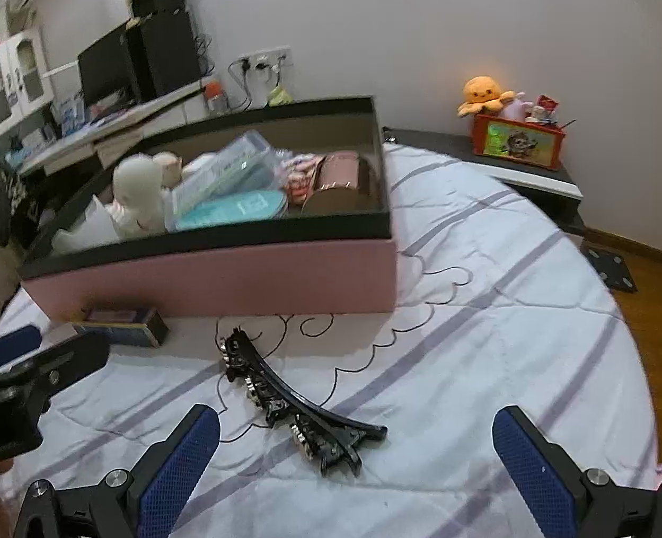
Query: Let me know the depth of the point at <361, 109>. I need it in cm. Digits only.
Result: 30.9
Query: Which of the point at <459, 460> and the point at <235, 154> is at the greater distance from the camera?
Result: point at <235, 154>
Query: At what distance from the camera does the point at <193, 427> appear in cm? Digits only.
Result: 8.6
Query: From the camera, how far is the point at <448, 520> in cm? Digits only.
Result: 8.8
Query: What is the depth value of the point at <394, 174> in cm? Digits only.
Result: 27.6
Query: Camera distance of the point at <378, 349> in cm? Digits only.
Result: 15.1
